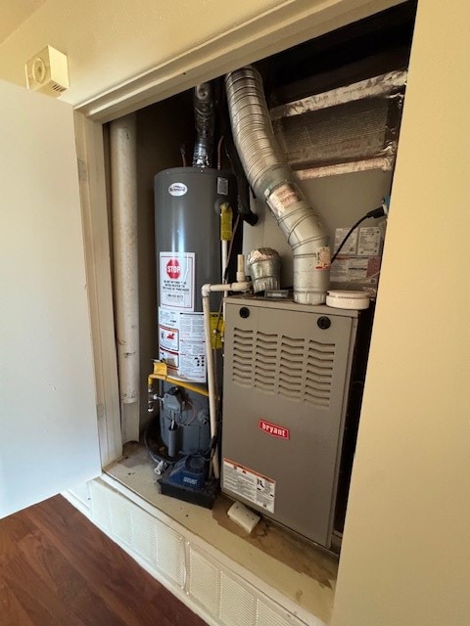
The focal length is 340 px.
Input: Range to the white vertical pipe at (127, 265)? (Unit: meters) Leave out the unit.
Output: 1.76
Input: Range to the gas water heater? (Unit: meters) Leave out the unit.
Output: 1.63
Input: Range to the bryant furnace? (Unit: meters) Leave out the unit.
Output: 1.25
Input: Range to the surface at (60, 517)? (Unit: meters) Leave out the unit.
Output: 1.89
